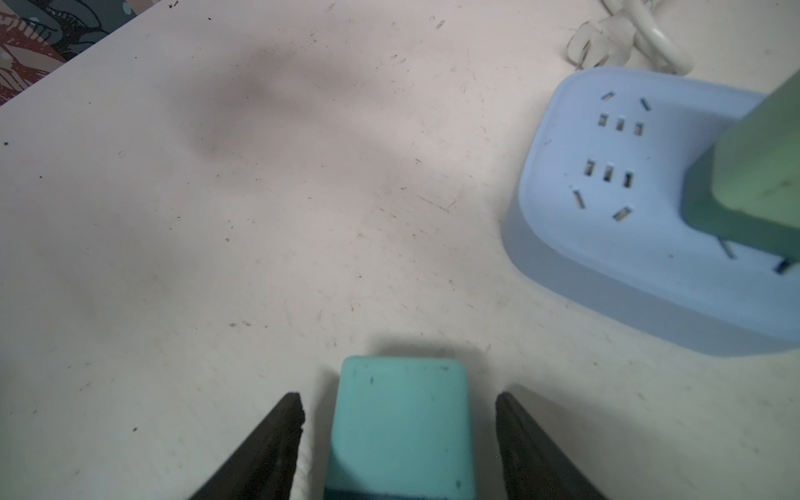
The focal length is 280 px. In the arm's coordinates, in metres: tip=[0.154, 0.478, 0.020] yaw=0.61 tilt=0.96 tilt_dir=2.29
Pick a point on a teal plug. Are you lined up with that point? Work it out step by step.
Teal plug: at (401, 428)
Going straight down, the gripper lands at: (395, 405)
Error right in the image ≈ 0.005 m
Error up in the image ≈ -0.006 m
Image right, in the arm's axes = (cos(yaw), sin(yaw)) = (cos(0.61), sin(0.61)) = (0.820, 0.573)
Image up, in the arm's axes = (-sin(yaw), cos(yaw)) = (-0.573, 0.820)
Move = error right · image right + error up · image up = 0.005 · (0.820, 0.573) + (-0.006) · (-0.573, 0.820) = (0.008, -0.002) m
New position = tip + move = (0.154, 0.478) + (0.008, -0.002) = (0.162, 0.476) m
Length of the move = √(0.008² + (-0.002)²) = 0.008 m
Lined up (within 0.02 m)? 0.008 < 0.02, so yes
